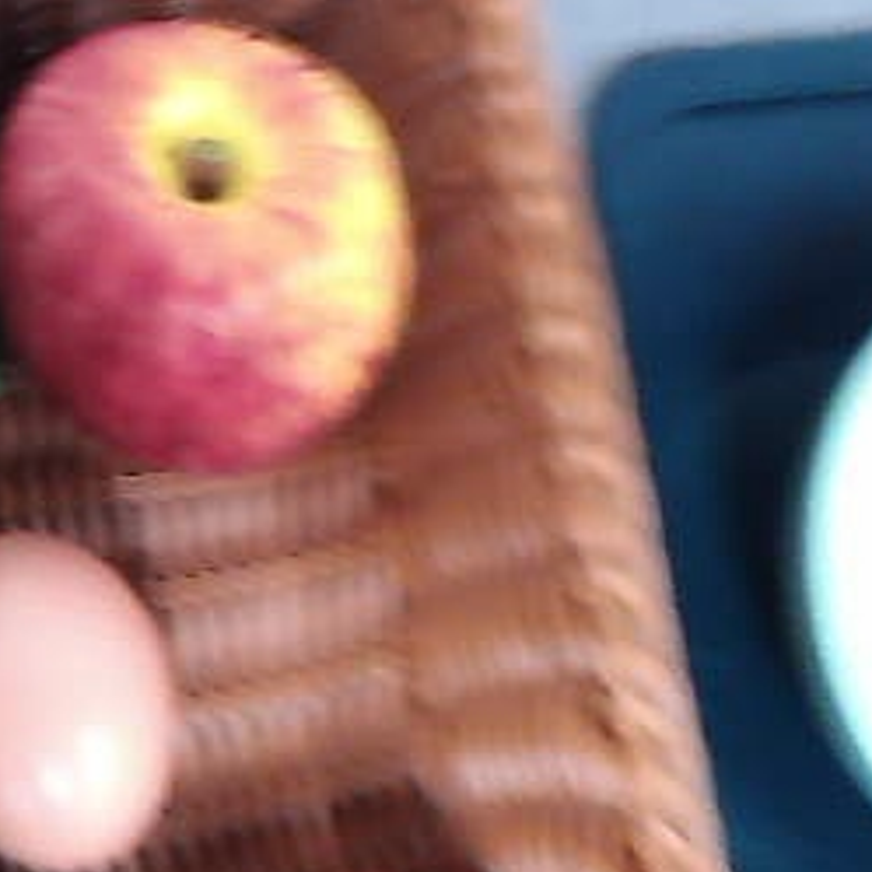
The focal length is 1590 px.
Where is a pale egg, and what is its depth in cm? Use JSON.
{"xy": [40, 681], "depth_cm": 26.7}
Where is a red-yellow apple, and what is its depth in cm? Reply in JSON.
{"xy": [201, 253], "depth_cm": 24.8}
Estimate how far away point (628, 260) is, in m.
0.35
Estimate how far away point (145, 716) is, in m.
0.28
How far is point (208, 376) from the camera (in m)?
0.26
